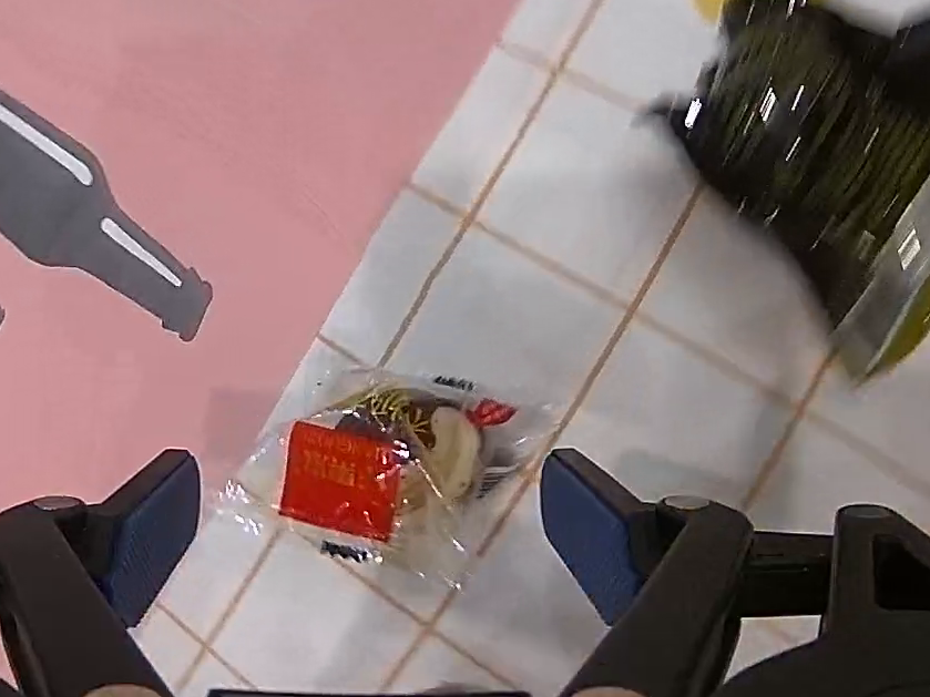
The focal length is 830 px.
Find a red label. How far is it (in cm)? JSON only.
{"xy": [343, 478], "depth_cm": 16.9}
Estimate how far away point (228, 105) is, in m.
0.252
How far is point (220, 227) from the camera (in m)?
0.245
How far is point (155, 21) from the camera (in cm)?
27.2
